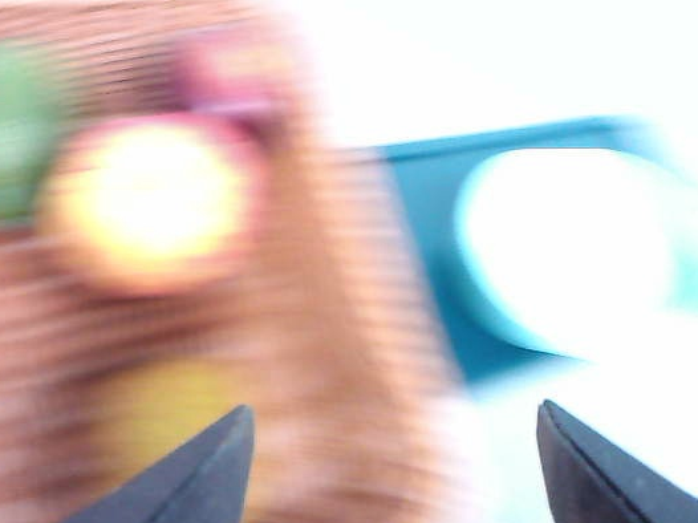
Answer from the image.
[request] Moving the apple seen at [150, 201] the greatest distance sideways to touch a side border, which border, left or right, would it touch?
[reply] right
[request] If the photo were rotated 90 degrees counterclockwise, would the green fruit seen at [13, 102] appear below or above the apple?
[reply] below
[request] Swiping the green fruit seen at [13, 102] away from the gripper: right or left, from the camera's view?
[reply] left
